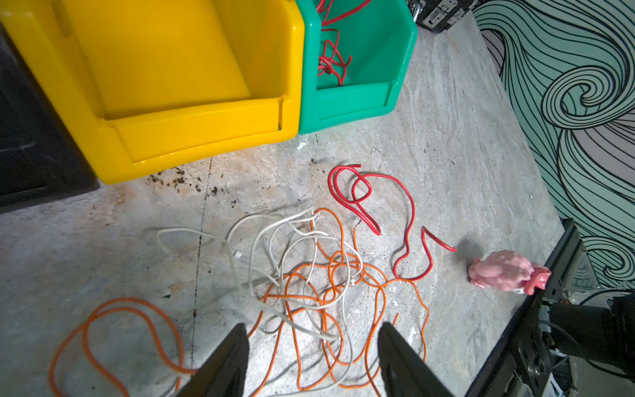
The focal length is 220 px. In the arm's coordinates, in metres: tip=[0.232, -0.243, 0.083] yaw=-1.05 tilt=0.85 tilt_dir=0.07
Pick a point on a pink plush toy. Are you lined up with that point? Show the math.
Pink plush toy: at (501, 273)
Spot straight below the gripper: (263, 308)
Gap right in the picture ≈ 0.242 m
Gap up in the picture ≈ 0.020 m
Picture right, in the arm's axes = (cos(yaw), sin(yaw)) = (cos(-1.05), sin(-1.05)) = (0.498, -0.867)
Picture up, in the arm's axes = (-sin(yaw), cos(yaw)) = (0.867, 0.498)
Move = gap right × picture right + gap up × picture up = 0.242 × (0.498, -0.867) + 0.020 × (0.867, 0.498) = (0.138, -0.200) m
Target = tip + move = (0.232, -0.243) + (0.138, -0.200) = (0.370, -0.443) m
Length of the move = √(0.138² + (-0.200)²) = 0.243 m
Lined up (within 0.02 m)? 0.243 ≥ 0.02, so no
